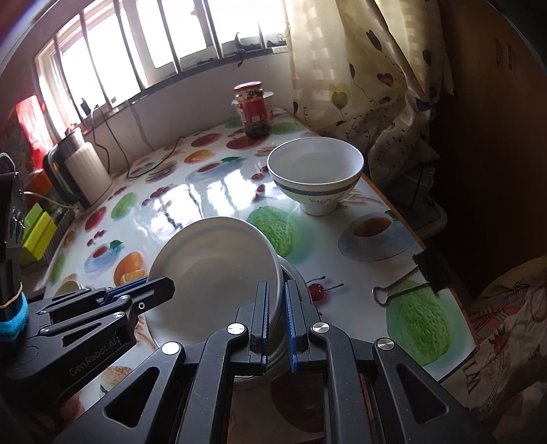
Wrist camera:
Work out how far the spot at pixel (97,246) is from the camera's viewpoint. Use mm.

about 324 millimeters

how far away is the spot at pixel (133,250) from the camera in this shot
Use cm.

about 29.1 centimeters

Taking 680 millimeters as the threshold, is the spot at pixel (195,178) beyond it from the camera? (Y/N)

N

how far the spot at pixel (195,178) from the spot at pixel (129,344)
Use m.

about 0.368 meters

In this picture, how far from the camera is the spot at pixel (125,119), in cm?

about 51.4 centimeters

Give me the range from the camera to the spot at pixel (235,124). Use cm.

about 58.8 centimeters

